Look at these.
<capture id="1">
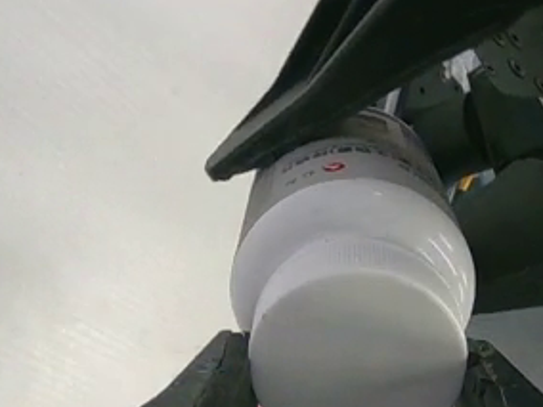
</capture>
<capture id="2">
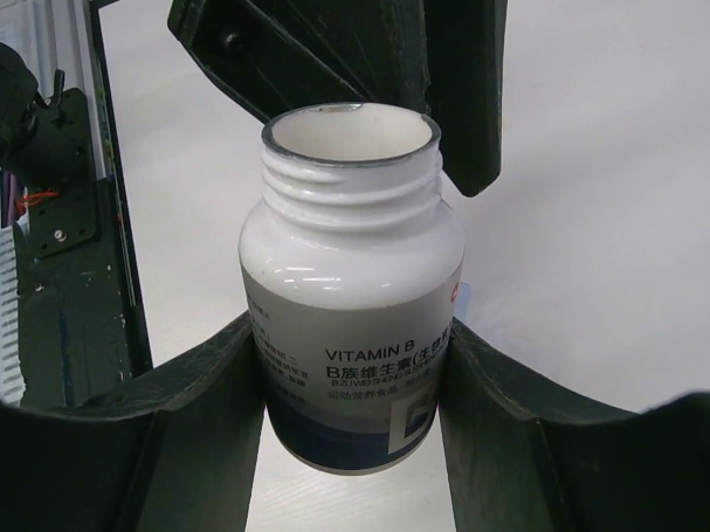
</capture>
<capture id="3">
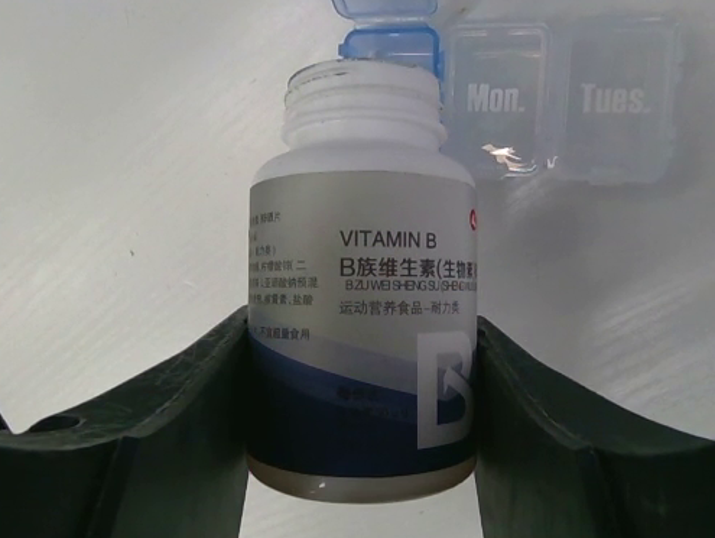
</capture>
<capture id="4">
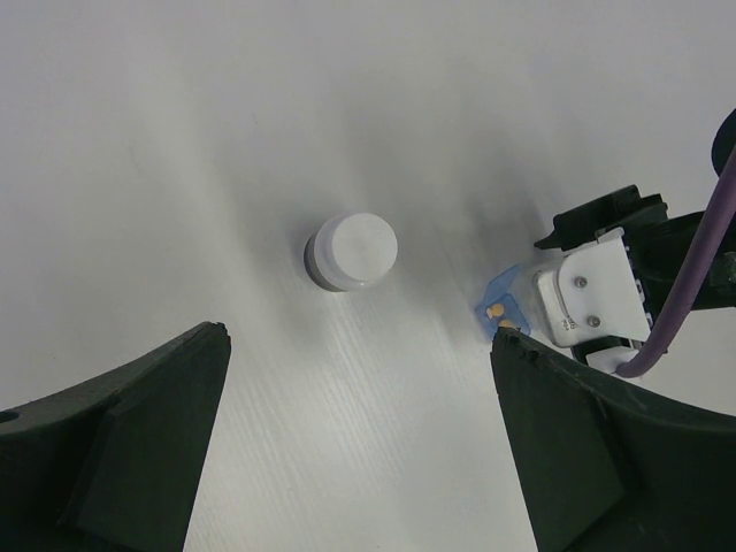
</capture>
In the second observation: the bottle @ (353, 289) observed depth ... 85 mm
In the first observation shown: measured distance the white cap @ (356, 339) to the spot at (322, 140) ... 58 mm
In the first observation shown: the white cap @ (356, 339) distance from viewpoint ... 127 mm
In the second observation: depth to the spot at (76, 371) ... 399 mm
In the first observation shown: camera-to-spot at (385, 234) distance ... 137 mm
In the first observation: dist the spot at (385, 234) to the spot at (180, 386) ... 48 mm
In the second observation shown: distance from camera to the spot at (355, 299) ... 86 mm
